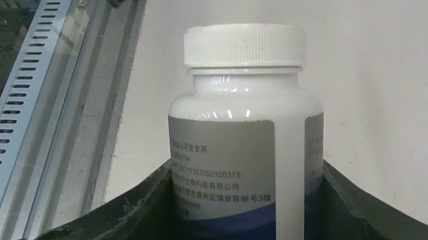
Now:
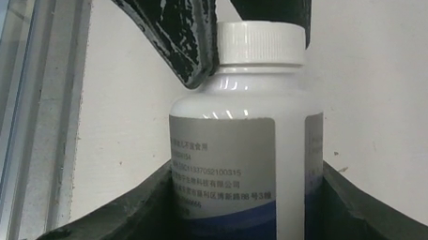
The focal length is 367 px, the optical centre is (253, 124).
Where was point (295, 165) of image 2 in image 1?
moved
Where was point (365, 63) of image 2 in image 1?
[391, 114]
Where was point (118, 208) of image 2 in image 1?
on the gripper
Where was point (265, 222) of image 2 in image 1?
moved
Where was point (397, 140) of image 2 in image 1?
[417, 191]
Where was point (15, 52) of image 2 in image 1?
[64, 68]
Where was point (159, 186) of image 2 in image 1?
on the gripper
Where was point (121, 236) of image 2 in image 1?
on the gripper
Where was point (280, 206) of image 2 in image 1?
moved
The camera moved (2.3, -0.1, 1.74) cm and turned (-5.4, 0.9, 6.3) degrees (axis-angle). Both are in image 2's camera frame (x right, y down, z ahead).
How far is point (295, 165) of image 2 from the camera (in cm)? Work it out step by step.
In image 1: it moved, so can't triangulate
Depth by eye ~ 10.4 cm
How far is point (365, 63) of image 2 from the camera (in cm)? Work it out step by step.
In image 1: (391, 114)
Lens distortion: small
Corrected for the turn = (391, 114) rotated by (5.4, -0.9, -6.3) degrees = (382, 65)
Shift in x = 382 - 365 = 17 px
Pixels from centre = 382 - 253 = 129 px
Depth = (focal length * move right - pixels from centre * move ahead) / shift = (367 * 2.3 - 129 * 1.74) / 17 = (844.1 - 224.46) / 17 = 619.64 / 17 = 36.4 cm
